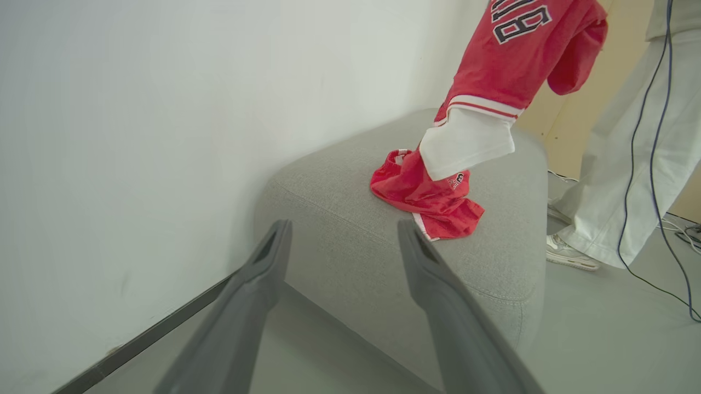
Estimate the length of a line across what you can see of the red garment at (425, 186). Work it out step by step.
Real size ≈ 20.3 cm
Endpoints: (388, 155), (475, 227)
Size in the image = √((475 − 388)² + (227 − 155)²) = 113 px
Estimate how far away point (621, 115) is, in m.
0.86
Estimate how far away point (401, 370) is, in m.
0.57
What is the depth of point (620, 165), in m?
0.82
